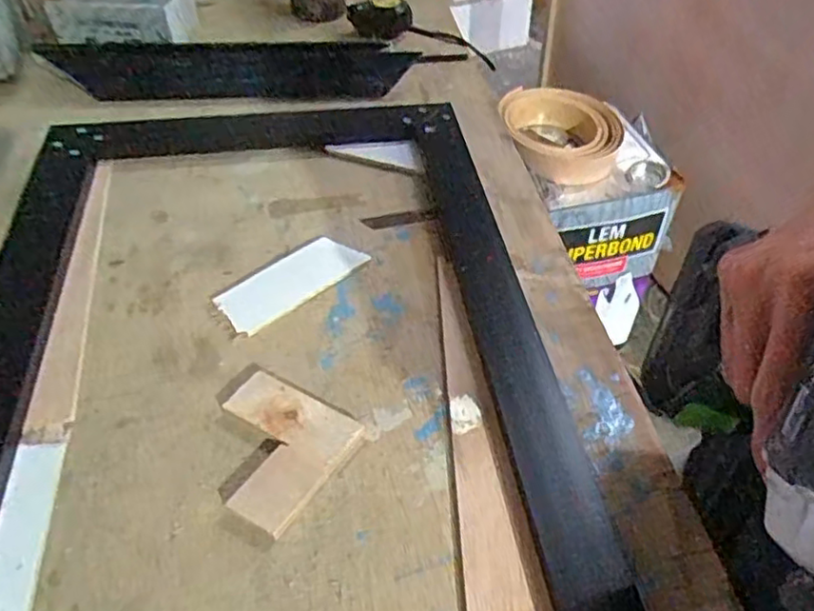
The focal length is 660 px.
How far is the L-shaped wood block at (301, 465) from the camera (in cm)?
42.9
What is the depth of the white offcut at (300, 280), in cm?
54.1
